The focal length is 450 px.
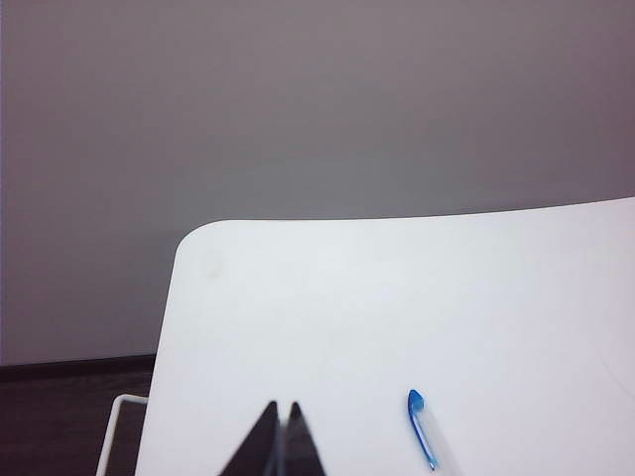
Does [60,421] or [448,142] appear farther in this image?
[60,421]

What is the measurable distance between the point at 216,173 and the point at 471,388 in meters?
0.604

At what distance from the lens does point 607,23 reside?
69.6 centimetres

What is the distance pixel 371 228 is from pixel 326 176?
370 millimetres

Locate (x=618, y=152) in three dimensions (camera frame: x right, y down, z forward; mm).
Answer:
(557, -166, 862)

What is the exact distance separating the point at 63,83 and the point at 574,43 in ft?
2.587

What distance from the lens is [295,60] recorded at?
68.4 cm

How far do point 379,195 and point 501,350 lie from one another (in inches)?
21.39

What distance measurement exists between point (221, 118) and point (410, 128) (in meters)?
0.318

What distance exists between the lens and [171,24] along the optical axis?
635 mm

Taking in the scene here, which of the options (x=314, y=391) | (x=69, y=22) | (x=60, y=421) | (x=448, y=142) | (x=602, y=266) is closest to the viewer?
(x=314, y=391)

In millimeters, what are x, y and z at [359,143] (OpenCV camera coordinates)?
(59, -168, 787)

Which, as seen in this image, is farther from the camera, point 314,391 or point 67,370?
point 67,370

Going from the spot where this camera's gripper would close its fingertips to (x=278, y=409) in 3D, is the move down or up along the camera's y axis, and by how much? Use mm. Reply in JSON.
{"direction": "down", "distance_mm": 79}

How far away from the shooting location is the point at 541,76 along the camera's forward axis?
74.1cm

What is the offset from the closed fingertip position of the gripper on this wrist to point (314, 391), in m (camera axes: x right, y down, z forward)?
(0.001, 0.071, 0.228)

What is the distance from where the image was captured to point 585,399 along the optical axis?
317 mm

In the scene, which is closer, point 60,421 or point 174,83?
point 174,83

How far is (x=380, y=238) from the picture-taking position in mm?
460

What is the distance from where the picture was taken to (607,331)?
36.4 centimetres

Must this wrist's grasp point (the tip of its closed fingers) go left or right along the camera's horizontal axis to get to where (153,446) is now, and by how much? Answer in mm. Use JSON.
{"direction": "left", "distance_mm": 100}

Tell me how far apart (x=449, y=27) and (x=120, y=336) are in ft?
3.045

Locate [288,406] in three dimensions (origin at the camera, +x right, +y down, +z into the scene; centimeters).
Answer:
(-2.6, 11.6, 31.4)

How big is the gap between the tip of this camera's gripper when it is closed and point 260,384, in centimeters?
24.3

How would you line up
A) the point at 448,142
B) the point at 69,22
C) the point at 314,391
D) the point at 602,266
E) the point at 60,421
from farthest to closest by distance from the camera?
1. the point at 60,421
2. the point at 448,142
3. the point at 69,22
4. the point at 602,266
5. the point at 314,391

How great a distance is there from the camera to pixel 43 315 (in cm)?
97.7

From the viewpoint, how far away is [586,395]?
31.9cm
